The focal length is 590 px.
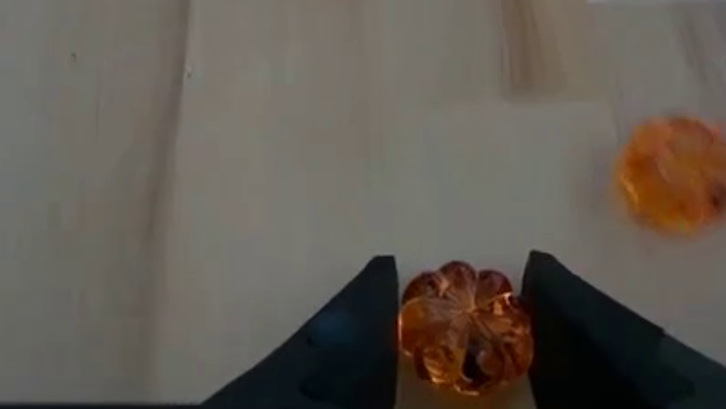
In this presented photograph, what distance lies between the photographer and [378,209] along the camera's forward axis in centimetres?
11.0

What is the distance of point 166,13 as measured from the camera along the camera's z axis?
0.412 ft

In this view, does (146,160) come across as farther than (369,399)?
Yes

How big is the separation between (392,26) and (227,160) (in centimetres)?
4.5

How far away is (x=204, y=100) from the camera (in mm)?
118

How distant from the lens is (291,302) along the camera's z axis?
0.345ft

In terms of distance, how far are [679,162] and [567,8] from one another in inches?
1.64

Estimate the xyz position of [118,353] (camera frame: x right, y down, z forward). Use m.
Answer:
(-0.041, 0.025, 0.103)

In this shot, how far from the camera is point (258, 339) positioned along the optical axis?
0.103 m

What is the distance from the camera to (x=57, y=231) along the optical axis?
11.0 cm

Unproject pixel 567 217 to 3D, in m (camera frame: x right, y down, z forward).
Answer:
(0.039, 0.002, 0.109)

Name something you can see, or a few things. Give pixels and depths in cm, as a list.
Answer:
- orange pumpkin [465,329]: 9.0 cm

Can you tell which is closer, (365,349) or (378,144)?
(365,349)

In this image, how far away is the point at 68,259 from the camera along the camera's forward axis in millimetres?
108

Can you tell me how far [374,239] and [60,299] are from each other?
5.6 centimetres

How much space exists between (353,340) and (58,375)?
5.8 centimetres

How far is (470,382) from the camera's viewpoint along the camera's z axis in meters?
0.088
